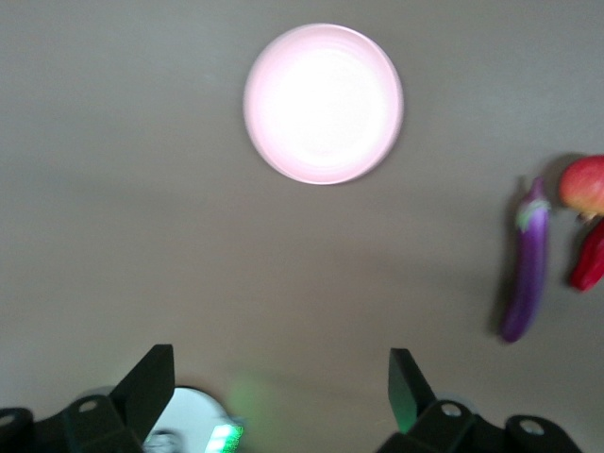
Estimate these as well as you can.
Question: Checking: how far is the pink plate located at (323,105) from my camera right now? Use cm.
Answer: about 48.3 centimeters

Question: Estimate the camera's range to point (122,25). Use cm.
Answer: about 49.1 centimeters

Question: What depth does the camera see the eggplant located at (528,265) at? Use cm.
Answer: about 50.1 centimeters

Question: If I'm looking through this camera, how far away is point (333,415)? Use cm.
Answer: about 64.7 centimeters

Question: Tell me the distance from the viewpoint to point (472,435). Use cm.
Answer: about 9.7 centimeters

